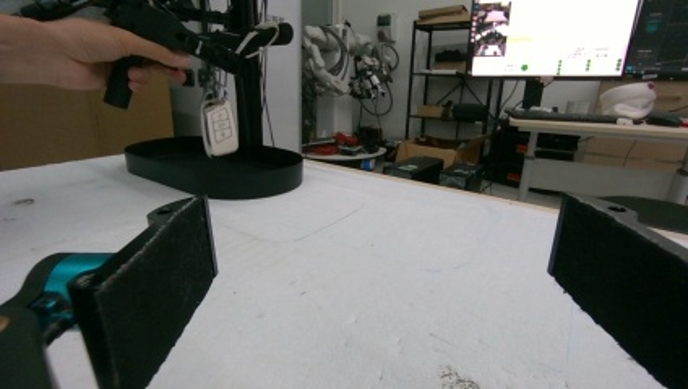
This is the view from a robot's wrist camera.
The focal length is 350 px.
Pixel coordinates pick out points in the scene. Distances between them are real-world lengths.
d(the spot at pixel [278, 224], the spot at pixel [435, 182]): 1.7 metres
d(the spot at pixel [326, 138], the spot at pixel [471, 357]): 3.4 metres
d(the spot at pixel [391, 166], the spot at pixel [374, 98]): 1.7 metres
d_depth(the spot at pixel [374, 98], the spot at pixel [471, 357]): 3.2 metres
